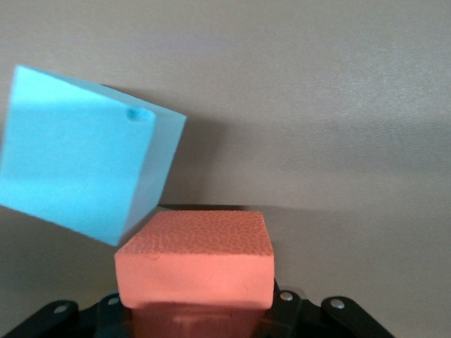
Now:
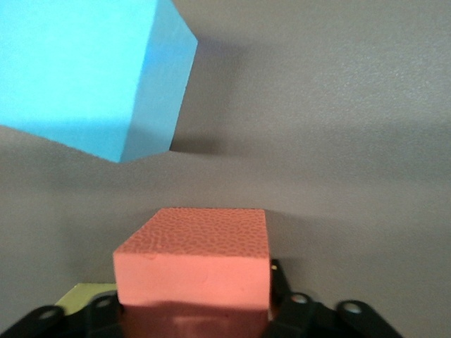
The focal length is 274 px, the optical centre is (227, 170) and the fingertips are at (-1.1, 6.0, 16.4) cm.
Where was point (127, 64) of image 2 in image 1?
[127, 173]
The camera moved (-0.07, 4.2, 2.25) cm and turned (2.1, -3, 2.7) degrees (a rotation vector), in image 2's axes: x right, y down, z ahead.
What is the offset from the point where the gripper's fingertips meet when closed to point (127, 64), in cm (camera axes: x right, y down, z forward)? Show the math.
Match in image 1: (127, 173)
Lens distortion: small
Without the rotation = (127, 173) rotated by (-2.1, 3, -2.7) degrees = (143, 187)
Disparity in y = 187 - 64 = 123 px
Pixels from centre = 187 - 170 = 17 px
Depth = (focal length · move down - pixels from centre · move ahead) / disparity = (274 · 4.2 - 17 · 2.25) / 123 = (1150.8 - 38.25) / 123 = 1112.55 / 123 = 9.0 cm
Right of the camera = (x - centre x) · depth / focal length = (127 - 227) · 9.0 / 274 = -3.3 cm
Down from the camera = (y - centre y) · depth / focal length = (64 - 170) · 9.0 / 274 = -3.5 cm
From the fingertips = (right, down, depth) - fingertips = (-3.3, -3.5, 9.0) - (-1.1, 6.0, 16.4) = (-2.2, -9.5, -7.4) cm
Between the fingers? no
